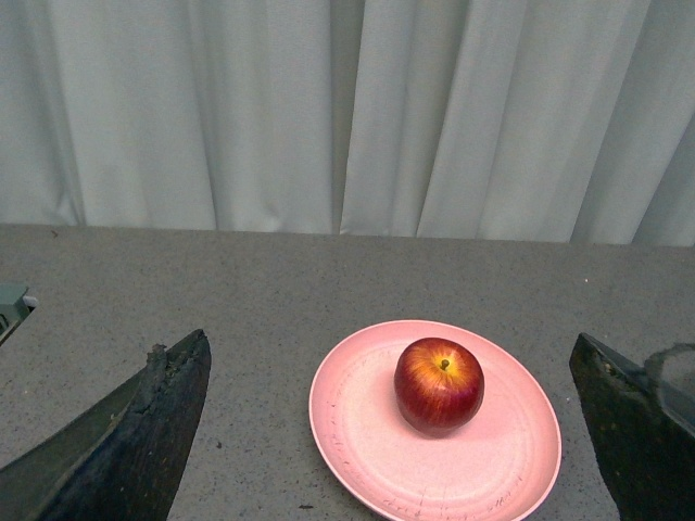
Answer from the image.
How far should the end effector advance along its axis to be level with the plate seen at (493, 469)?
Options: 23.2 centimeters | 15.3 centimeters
15.3 centimeters

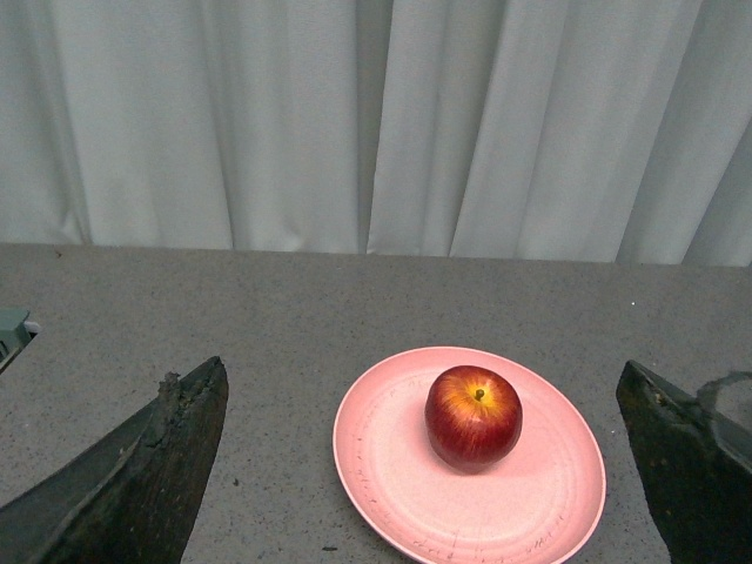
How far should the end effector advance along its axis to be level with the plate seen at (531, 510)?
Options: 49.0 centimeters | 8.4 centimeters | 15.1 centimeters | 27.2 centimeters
15.1 centimeters

